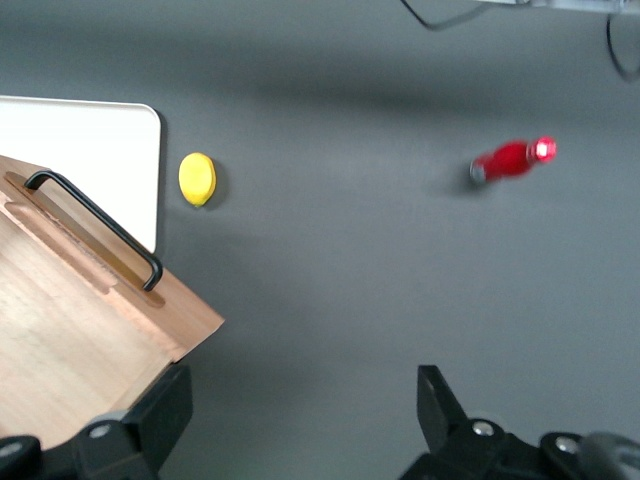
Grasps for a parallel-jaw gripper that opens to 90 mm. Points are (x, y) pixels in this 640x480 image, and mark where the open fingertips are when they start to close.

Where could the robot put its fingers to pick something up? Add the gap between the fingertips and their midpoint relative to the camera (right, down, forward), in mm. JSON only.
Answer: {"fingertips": [[198, 207], [205, 153]], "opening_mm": 90, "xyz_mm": [-204, -99, 639]}

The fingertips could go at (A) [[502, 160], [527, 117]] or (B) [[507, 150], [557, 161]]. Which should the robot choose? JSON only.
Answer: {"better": "B", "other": "misses"}

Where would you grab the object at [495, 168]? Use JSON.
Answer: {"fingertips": [[521, 137], [531, 174]]}

